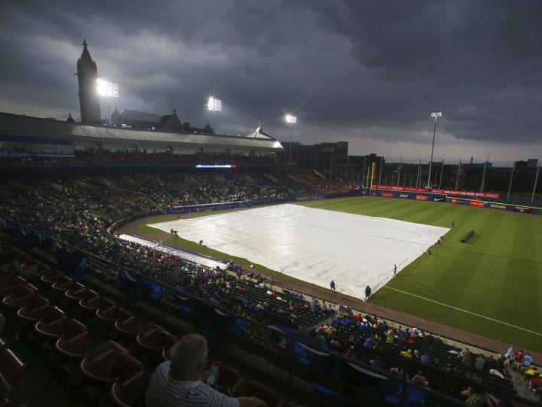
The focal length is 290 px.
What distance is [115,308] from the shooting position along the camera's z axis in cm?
615

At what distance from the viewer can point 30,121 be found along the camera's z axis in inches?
1573

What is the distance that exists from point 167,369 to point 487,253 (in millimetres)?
32420

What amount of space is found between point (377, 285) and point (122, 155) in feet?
157

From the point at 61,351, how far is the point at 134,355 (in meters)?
1.25

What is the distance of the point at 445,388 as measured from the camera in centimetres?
822

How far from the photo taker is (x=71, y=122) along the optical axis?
155 ft

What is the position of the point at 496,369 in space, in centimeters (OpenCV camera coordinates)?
(847, 623, 1052)

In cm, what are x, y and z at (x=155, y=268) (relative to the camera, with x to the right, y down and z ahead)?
(-637, 365, 1612)

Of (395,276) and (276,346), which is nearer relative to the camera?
(276,346)

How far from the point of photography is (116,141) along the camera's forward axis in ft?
165

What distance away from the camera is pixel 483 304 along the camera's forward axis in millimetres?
17423

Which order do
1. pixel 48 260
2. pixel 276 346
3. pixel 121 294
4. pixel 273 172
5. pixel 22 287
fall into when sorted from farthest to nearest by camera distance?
pixel 273 172 → pixel 48 260 → pixel 121 294 → pixel 22 287 → pixel 276 346

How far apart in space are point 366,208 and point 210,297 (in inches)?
1695

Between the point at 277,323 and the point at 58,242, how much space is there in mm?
8475

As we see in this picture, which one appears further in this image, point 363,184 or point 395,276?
point 363,184

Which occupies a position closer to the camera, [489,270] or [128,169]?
[489,270]

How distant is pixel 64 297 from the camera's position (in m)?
6.91

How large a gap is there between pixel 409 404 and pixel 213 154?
220 ft

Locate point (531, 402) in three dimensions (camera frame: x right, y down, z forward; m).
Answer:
(2.86, 2.19, 3.06)

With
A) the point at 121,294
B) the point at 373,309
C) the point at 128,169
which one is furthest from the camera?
the point at 128,169

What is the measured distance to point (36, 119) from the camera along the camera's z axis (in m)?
41.1

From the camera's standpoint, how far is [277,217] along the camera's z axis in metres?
40.7
